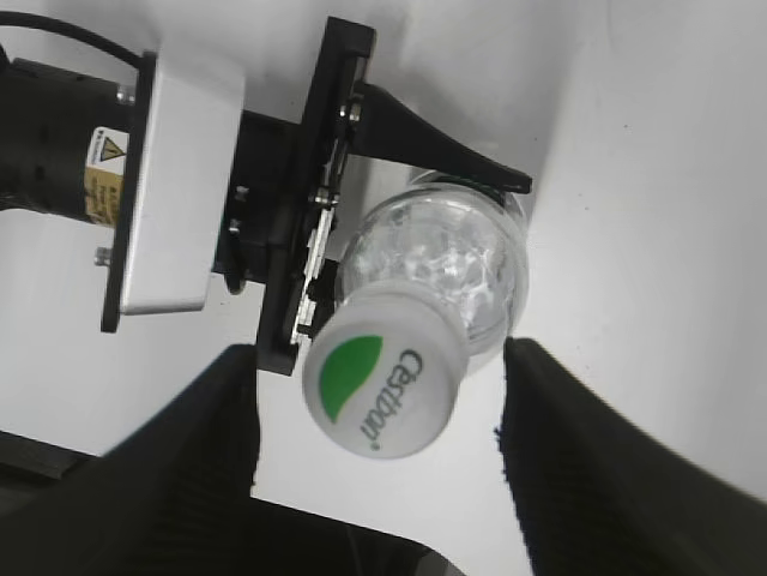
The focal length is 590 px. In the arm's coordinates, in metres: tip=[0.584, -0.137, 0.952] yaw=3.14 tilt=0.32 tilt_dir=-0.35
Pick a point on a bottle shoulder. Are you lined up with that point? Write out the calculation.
Bottle shoulder: pixel (463, 258)
Going straight down, the gripper lands at: (380, 389)
Error right in the picture ≈ 0.010 m
Error up in the picture ≈ 0.016 m
Picture right, in the arm's axes = (cos(yaw), sin(yaw)) = (cos(3.14), sin(3.14)) = (-1.000, 0.002)
Picture up, in the arm's axes = (-sin(yaw), cos(yaw)) = (-0.002, -1.000)
Move = error right × picture right + error up × picture up = 0.010 × (-1.000, 0.002) + 0.016 × (-0.002, -1.000) = (-0.010, -0.016) m
New position = tip + move = (0.584, -0.137) + (-0.010, -0.016) = (0.574, -0.153) m
Distance to move = √((-0.010)² + (-0.016)²) = 0.019 m
Lined up (within 0.02 m)? 0.019 < 0.02, so yes
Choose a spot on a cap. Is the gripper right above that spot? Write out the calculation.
Cap: pixel (384, 387)
Going straight down, the gripper lands at: (380, 389)
Error right in the picture ≈ 0.004 m
Error up in the picture ≈ 0.008 m
Picture right, in the arm's axes = (cos(yaw), sin(yaw)) = (cos(3.14), sin(3.14)) = (-1.000, 0.002)
Picture up, in the arm's axes = (-sin(yaw), cos(yaw)) = (-0.002, -1.000)
Move = error right × picture right + error up × picture up = 0.004 × (-1.000, 0.002) + 0.008 × (-0.002, -1.000) = (-0.004, -0.008) m
New position = tip + move = (0.584, -0.137) + (-0.004, -0.008) = (0.580, -0.145) m
Distance to move = √((-0.004)² + (-0.008)²) = 0.009 m
Lined up (within 0.02 m)? 0.009 < 0.02, so yes
